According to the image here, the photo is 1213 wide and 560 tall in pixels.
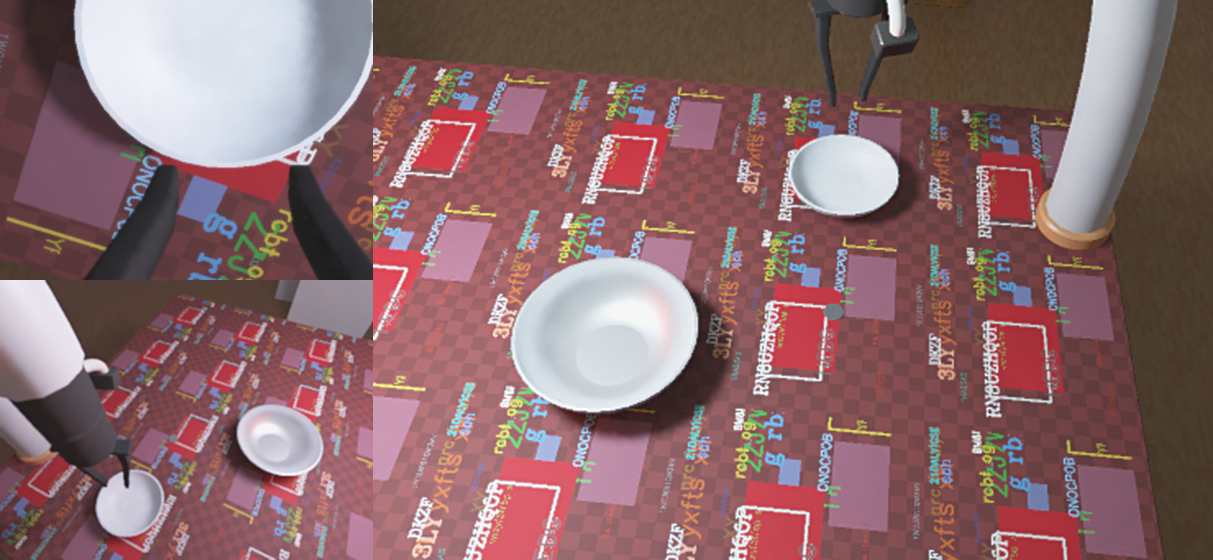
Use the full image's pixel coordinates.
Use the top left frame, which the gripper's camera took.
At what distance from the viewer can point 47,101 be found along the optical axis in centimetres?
30.4

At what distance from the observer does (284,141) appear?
278 millimetres

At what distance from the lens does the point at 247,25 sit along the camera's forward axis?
0.28 meters

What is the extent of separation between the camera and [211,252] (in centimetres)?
34.4

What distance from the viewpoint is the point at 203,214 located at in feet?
1.09

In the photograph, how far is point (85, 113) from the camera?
306 millimetres

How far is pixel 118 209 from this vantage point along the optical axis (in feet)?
1.09

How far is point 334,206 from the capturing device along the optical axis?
1.070ft
